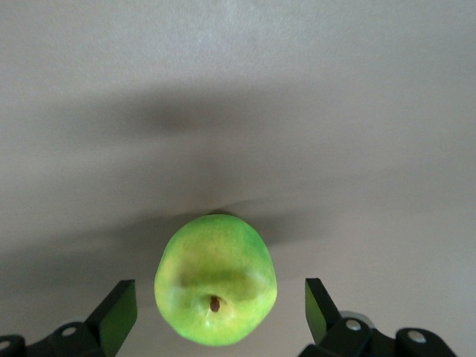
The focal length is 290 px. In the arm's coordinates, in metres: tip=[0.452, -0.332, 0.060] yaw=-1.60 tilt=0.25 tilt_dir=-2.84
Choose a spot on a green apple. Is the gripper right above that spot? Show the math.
Green apple: pixel (216, 288)
Going straight down, the gripper lands at: (220, 277)
Error right in the image ≈ -0.003 m
Error up in the image ≈ -0.007 m
Image right, in the arm's axes = (cos(yaw), sin(yaw)) = (cos(-1.60), sin(-1.60)) = (-0.029, -1.000)
Image up, in the arm's axes = (-sin(yaw), cos(yaw)) = (1.000, -0.029)
Move = error right × image right + error up × image up = -0.003 × (-0.029, -1.000) + (-0.007) × (1.000, -0.029) = (-0.007, 0.003) m
Target = tip + move = (0.452, -0.332) + (-0.007, 0.003) = (0.445, -0.329) m
Distance to move = √((-0.007)² + 0.003²) = 0.008 m
Lined up (within 0.02 m)? 0.008 < 0.02, so yes
